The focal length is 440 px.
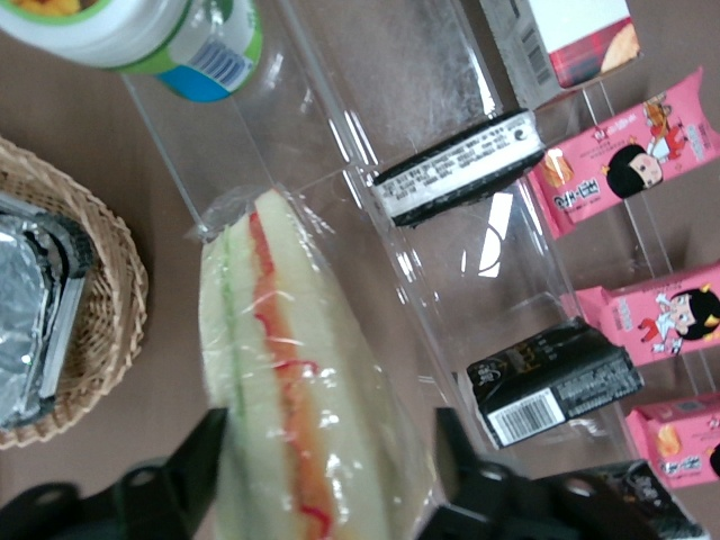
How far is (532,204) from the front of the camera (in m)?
0.276

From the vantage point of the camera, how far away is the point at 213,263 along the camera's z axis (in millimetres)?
175

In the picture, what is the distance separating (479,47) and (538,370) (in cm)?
22.1

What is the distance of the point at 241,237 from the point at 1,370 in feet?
0.810

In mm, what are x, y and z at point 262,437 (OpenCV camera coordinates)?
(-30, 50, 129)

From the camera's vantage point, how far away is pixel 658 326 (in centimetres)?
27.2

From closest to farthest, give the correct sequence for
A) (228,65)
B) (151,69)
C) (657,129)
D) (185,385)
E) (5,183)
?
1. (151,69)
2. (228,65)
3. (657,129)
4. (5,183)
5. (185,385)

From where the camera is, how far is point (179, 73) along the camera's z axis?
0.477 ft

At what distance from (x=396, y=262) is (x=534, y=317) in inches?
4.59

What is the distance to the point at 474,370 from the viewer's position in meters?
0.247

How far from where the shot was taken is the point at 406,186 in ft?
0.643

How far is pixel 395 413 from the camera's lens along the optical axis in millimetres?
164

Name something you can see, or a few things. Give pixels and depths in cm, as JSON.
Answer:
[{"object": "sandwich", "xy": [298, 394], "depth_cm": 13.6}]

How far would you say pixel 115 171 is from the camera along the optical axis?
0.347 m

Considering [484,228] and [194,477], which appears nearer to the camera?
[194,477]

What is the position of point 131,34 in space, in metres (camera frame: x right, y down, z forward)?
(-0.059, -0.060, 0.109)

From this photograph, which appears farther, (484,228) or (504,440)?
(484,228)

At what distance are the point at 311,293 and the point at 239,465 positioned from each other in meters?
0.060
